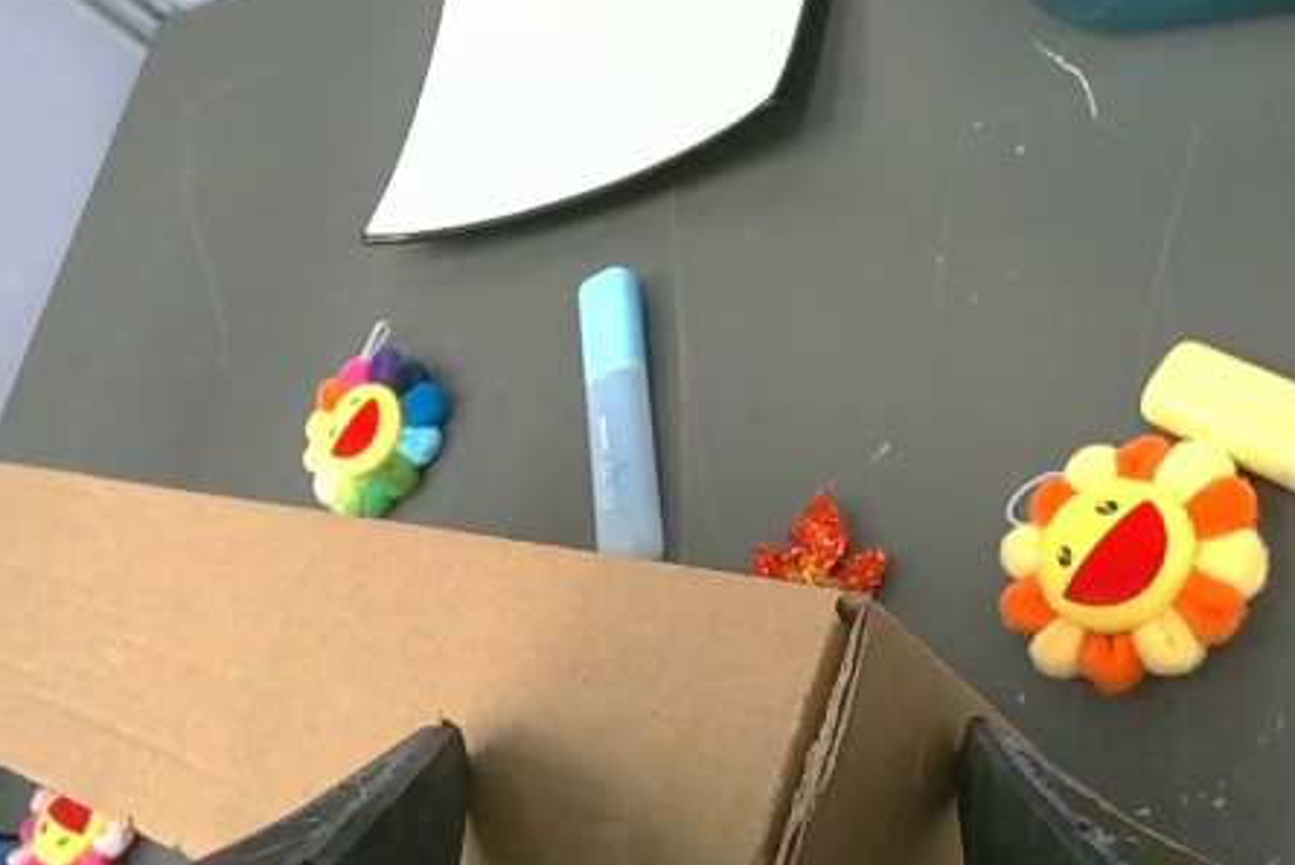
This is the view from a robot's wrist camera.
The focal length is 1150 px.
Input: If the photo is rotated 180 degrees, on which side of the rainbow flower toy near (373, 429) does the sunflower toy near (1136, 566) appear, right or left?
Output: left
Input: Suppose the sunflower toy near (1136, 566) is dragged straight away from the rainbow flower toy near (373, 429). Which way does it move in the camera's view, left or right?
Output: right
